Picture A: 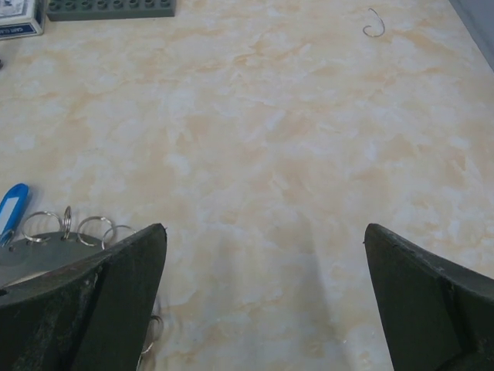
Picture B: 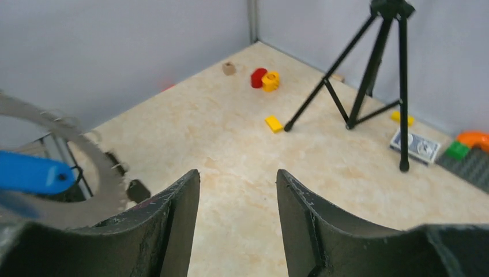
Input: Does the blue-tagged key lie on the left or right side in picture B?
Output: left
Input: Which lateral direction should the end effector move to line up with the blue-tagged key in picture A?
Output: left
